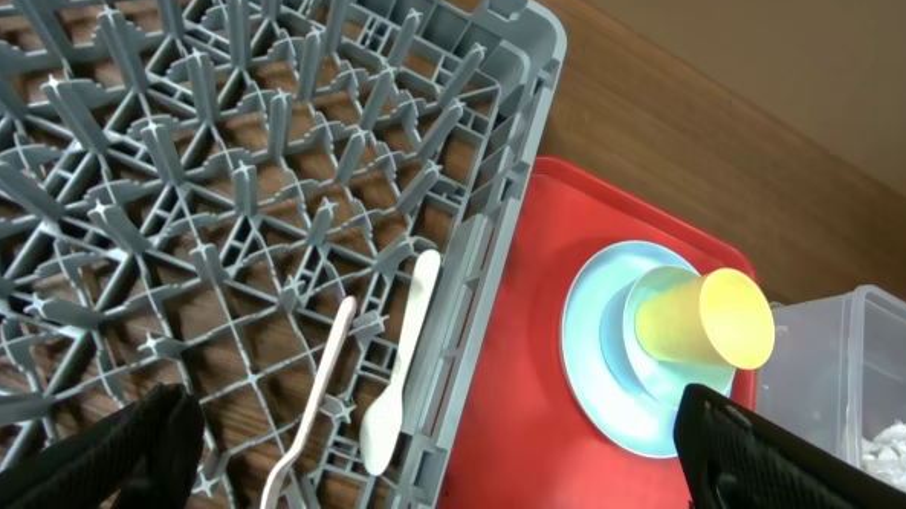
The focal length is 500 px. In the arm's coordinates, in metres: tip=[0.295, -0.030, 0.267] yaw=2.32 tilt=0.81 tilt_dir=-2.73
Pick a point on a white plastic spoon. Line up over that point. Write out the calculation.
White plastic spoon: at (382, 418)
Spot straight below the gripper: (309, 393)
Gap right in the picture ≈ 0.048 m
Gap up in the picture ≈ -0.015 m
Picture right, in the arm's axes = (cos(yaw), sin(yaw)) = (cos(2.32), sin(2.32)) = (-0.681, 0.732)
Picture up, in the arm's axes = (-sin(yaw), cos(yaw)) = (-0.732, -0.681)
Move = gap right · picture right + gap up · picture up = 0.048 · (-0.681, 0.732) + (-0.015) · (-0.732, -0.681) = (-0.022, 0.045) m
New position = tip + move = (0.295, -0.030) + (-0.022, 0.045) = (0.273, 0.015) m
Length of the move = √((-0.022)² + 0.045²) = 0.050 m
Lined up to begin with (within 0.02 m)? 0.050 ≥ 0.02, so no
